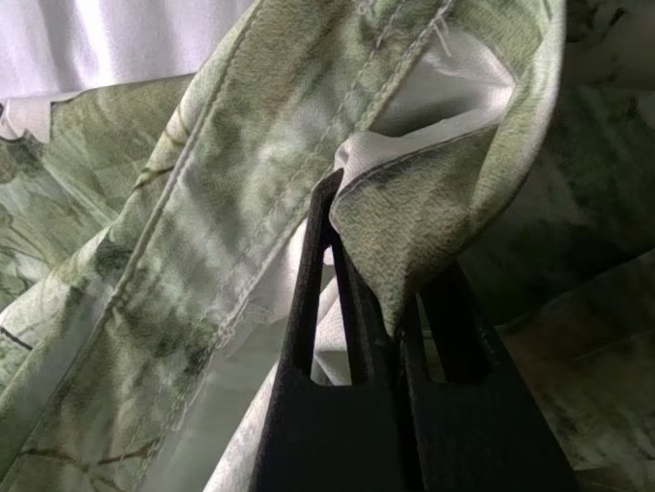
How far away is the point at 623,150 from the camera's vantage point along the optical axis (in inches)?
4.73

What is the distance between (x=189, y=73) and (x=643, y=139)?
0.116 meters

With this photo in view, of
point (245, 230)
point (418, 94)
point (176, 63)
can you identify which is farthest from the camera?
point (176, 63)

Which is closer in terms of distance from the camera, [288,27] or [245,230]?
[288,27]

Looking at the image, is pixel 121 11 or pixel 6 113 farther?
pixel 6 113

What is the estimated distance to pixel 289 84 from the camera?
12.0cm

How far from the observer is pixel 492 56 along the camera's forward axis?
0.337ft

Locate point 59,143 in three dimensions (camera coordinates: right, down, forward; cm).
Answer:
(-8.5, -3.2, 19.3)

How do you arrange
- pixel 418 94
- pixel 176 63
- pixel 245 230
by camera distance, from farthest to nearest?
1. pixel 176 63
2. pixel 245 230
3. pixel 418 94

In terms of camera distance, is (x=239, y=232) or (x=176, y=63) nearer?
(x=239, y=232)

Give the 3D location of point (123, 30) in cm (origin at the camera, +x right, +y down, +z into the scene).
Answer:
(-5.7, -6.0, 17.0)

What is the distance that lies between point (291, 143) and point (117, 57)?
3.19 inches

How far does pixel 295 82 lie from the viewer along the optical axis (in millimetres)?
120

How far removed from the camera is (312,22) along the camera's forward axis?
0.372 feet

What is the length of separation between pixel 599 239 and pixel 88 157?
148mm

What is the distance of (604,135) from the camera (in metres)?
0.120

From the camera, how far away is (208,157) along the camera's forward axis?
0.442 feet

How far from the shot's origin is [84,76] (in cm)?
18.6

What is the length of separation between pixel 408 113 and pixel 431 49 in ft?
0.040

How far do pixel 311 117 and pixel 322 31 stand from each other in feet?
0.055

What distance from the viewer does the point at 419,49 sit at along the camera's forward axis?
10.7 centimetres

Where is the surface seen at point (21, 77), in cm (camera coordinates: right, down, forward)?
(-9.9, -5.4, 19.6)

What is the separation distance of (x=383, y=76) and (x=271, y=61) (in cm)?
2.3
